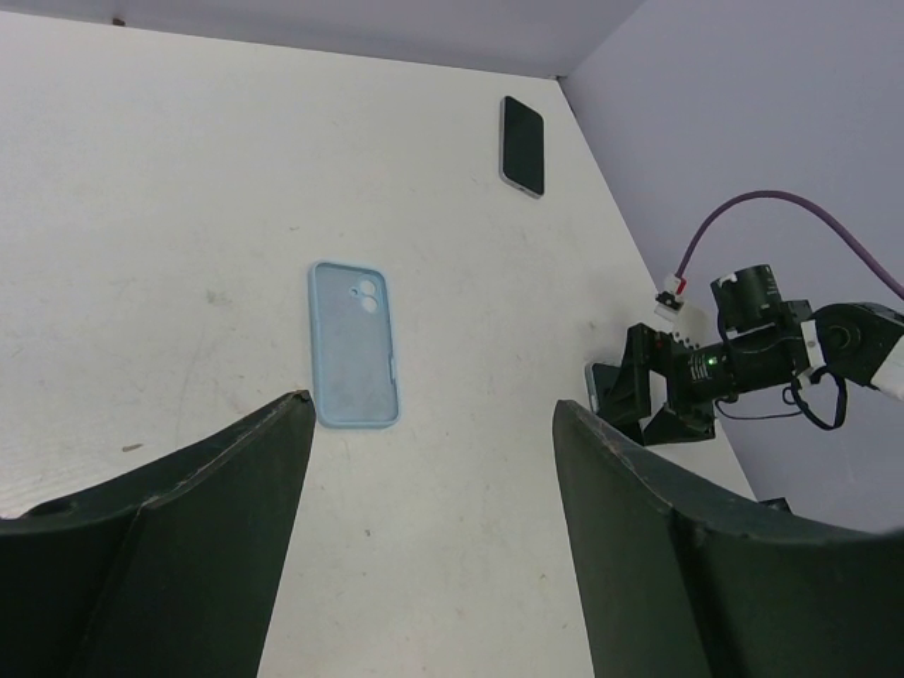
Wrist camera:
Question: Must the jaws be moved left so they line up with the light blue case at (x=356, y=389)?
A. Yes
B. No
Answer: A.

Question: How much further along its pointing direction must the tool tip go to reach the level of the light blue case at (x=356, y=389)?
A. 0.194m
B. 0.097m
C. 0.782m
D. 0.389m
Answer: A.

